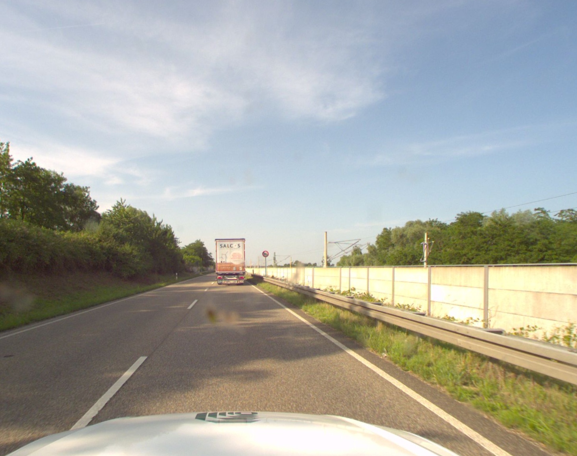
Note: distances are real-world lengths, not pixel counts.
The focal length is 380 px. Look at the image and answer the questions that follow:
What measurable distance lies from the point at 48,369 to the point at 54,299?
14.1m

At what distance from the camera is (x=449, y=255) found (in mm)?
79566

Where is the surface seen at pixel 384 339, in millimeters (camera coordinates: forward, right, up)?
(7908, 1848, -2224)

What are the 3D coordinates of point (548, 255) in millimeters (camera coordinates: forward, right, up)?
(71036, 41286, -4950)

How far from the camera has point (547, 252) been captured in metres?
74.3

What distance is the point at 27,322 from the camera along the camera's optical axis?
938 cm

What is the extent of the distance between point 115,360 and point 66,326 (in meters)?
4.68

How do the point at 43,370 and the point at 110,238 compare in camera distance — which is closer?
the point at 43,370

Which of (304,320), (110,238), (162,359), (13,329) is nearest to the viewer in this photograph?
(162,359)

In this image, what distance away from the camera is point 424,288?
83.1ft

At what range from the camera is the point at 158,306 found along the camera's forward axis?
15.1 metres

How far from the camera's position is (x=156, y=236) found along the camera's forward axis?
2032 inches

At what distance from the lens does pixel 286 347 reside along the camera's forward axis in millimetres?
7328

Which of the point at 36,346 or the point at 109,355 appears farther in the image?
the point at 36,346

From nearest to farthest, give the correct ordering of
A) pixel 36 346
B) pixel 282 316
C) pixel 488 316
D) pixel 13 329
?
pixel 36 346, pixel 13 329, pixel 282 316, pixel 488 316

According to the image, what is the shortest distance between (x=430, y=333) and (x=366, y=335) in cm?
184

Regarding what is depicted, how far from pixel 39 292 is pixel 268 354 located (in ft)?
50.8

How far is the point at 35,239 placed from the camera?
20255mm

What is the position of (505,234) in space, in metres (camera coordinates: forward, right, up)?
(72.83, 35.66, -1.54)

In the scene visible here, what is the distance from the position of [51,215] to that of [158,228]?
16077 millimetres

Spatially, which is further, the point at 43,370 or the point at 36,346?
the point at 36,346

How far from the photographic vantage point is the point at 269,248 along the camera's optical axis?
3521 cm

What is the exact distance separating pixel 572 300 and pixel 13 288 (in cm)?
2282
